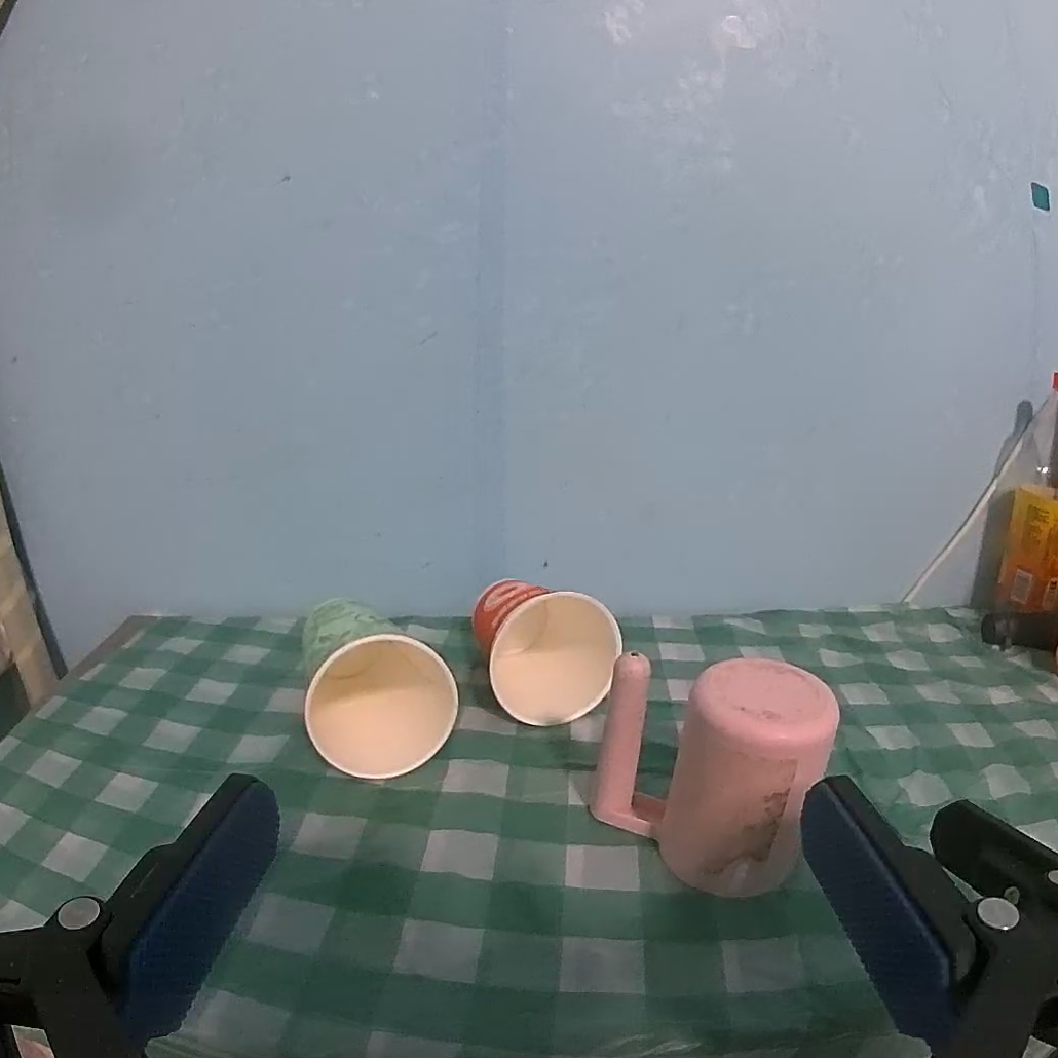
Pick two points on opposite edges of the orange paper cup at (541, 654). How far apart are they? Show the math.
True size ~ 8.8 cm
Edges: (527, 723), (555, 591)
Size in pixels = sqrt((555 - 527)**2 + (723 - 591)**2) = 135 px
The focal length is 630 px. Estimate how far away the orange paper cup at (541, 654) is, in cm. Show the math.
Depth = focal length * true size / size in pixels = 630 * 8.8 / 135 = 41.1 cm
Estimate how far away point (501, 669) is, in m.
0.40
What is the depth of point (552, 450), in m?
0.51
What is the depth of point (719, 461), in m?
0.52
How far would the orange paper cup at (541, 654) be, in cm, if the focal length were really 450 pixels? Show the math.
Depth = focal length * true size / size in pixels = 450 * 8.8 / 135 = 29.3 cm
